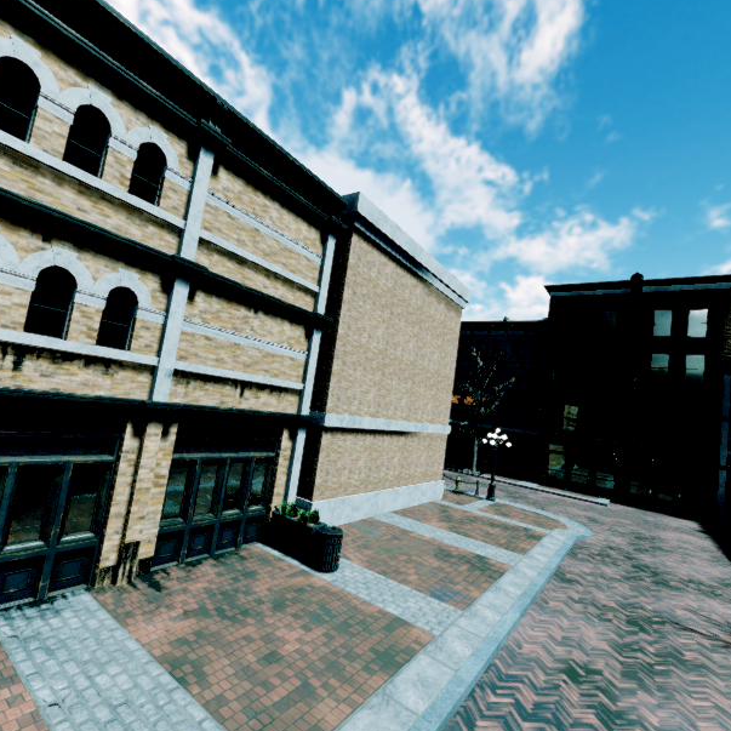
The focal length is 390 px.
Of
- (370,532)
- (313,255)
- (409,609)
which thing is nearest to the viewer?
(409,609)

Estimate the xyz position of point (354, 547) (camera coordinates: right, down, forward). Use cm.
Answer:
(-30, 503, 1069)

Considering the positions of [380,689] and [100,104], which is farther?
[100,104]

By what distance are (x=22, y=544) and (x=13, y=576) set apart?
1.56 ft

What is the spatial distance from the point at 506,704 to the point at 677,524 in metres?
22.0

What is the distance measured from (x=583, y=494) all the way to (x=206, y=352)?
27.4 m

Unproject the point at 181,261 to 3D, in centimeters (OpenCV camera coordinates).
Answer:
(-358, -203, 763)

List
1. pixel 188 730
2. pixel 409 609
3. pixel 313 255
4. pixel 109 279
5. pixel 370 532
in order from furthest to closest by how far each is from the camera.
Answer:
1. pixel 370 532
2. pixel 313 255
3. pixel 409 609
4. pixel 109 279
5. pixel 188 730

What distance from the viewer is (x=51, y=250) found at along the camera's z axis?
20.6 ft

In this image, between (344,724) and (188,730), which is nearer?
(188,730)

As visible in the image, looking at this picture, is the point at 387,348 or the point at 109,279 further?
the point at 387,348

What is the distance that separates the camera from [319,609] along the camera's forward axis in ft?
23.9

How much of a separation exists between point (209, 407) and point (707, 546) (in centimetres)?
2167

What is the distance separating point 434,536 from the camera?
41.2ft

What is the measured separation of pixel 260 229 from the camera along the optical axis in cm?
946

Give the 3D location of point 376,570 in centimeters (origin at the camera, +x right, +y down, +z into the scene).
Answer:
(27, 497, 936)

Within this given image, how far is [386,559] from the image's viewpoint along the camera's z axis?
10.1 m

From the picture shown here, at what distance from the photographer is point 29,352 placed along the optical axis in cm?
613

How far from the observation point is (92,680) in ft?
16.0

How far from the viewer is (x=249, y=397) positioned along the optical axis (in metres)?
9.47

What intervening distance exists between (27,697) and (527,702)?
21.5 feet

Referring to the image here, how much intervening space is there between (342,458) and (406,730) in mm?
8080

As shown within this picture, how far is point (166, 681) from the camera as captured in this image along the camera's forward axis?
197 inches
